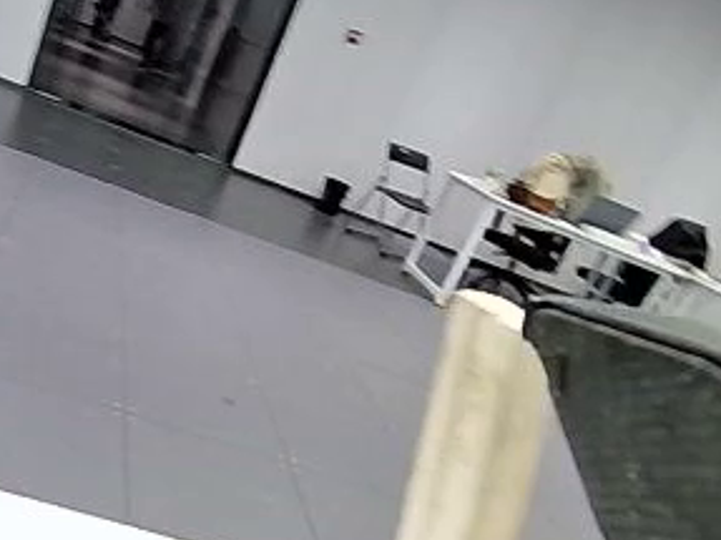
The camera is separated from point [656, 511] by 8.0 centimetres.
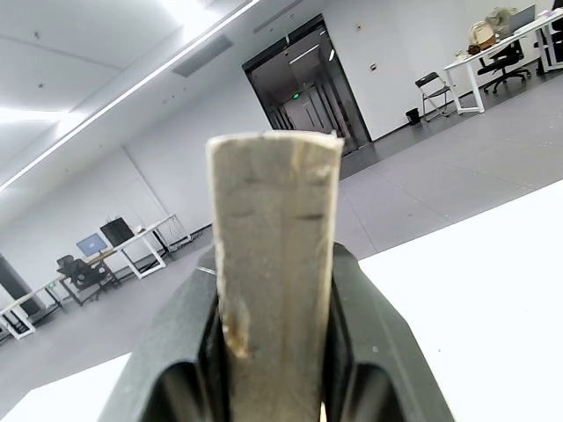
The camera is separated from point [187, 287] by 6.7 centimetres.
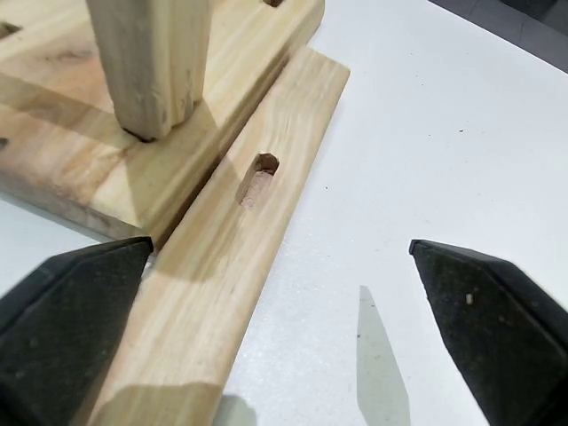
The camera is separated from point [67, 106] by 11.0 centimetres.
